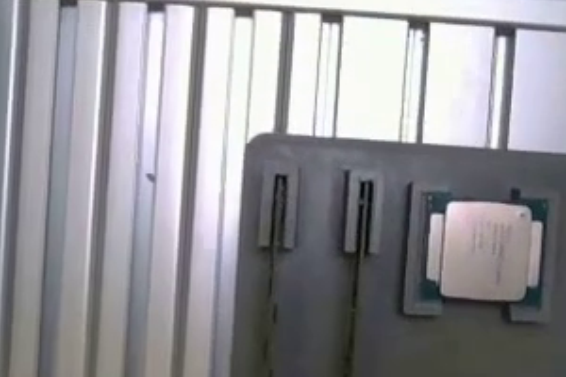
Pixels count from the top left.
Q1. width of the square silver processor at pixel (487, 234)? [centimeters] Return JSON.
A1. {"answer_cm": 3.9}

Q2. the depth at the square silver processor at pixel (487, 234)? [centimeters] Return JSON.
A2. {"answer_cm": 31.9}

